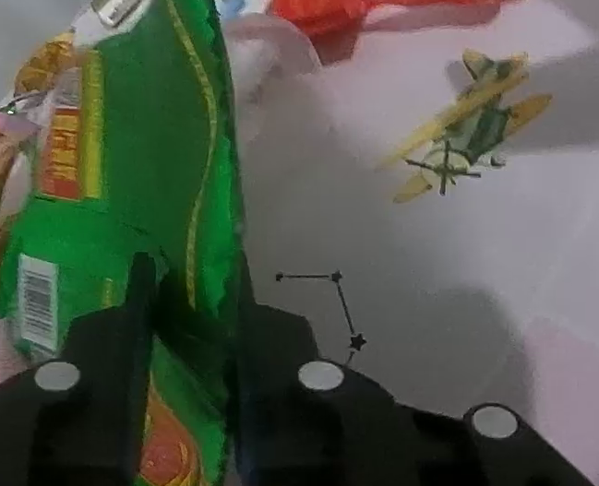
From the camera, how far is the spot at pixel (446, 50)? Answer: 0.197 metres
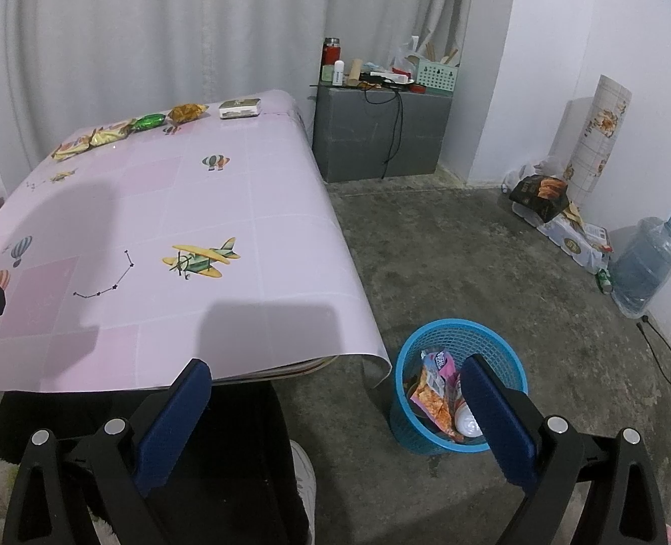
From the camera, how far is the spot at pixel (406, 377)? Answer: 0.523 metres
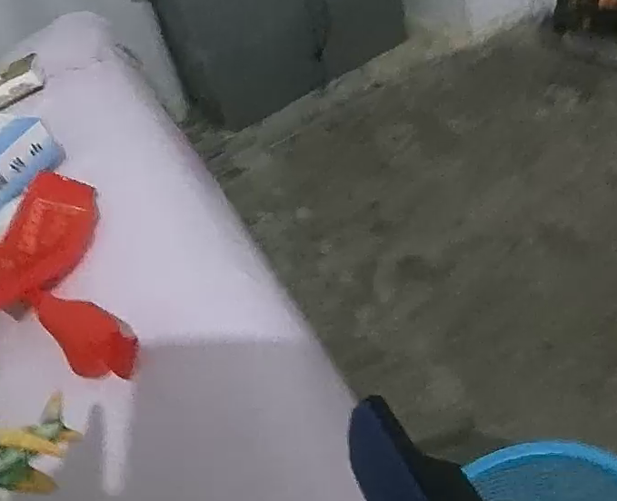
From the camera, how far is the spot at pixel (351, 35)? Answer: 1.255 metres
